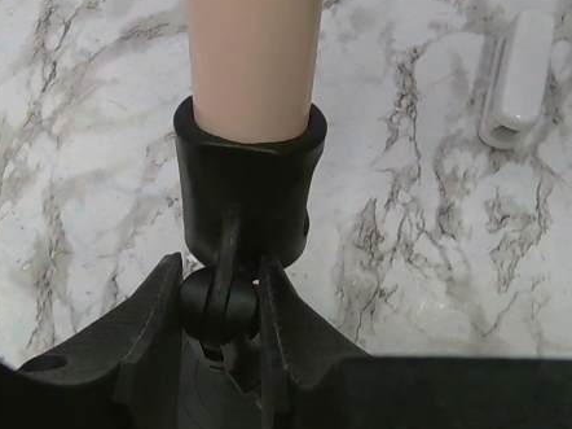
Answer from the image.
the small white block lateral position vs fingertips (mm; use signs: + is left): -193
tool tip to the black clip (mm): 34
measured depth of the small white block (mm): 349
